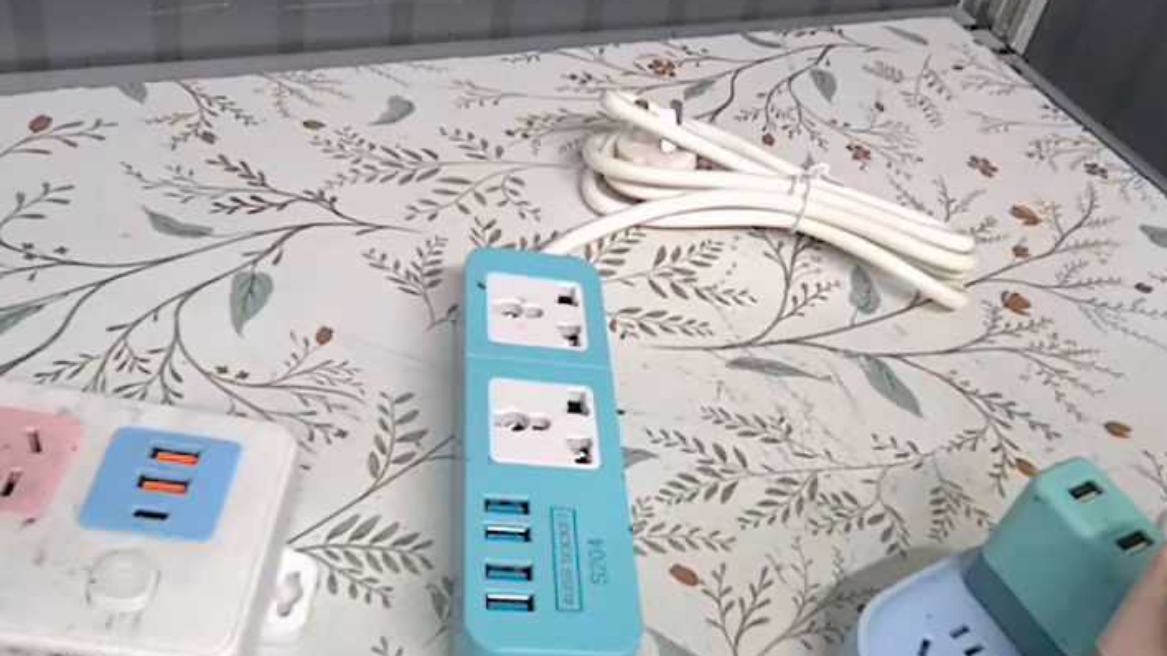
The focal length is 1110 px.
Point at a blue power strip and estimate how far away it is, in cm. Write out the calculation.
Location: (551, 609)
Edge pixels: (460, 486), (626, 484)
Apparent size = √((626 − 460)² + (486 − 484)²) = 166 px
Actual size ≈ 4.9 cm
Depth = focal length × actual size ÷ apparent size = 1110 × 4.9 ÷ 166 = 32.8 cm
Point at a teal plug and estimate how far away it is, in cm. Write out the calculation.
Location: (1067, 554)
Edge pixels: (1010, 640), (1115, 482)
Apparent size = √((1115 − 1010)² + (640 − 482)²) = 190 px
Actual size ≈ 5.1 cm
Depth = focal length × actual size ÷ apparent size = 1110 × 5.1 ÷ 190 = 29.8 cm
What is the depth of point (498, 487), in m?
0.323
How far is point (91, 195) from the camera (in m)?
0.414
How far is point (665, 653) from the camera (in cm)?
33.4
